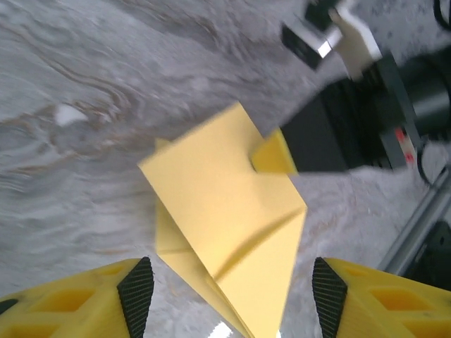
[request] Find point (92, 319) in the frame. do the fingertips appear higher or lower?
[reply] higher
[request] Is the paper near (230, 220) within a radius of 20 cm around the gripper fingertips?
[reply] yes
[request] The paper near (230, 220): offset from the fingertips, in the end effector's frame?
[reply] 0.1 cm left, 5.1 cm down, 10.1 cm forward
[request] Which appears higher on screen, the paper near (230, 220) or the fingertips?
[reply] the paper near (230, 220)
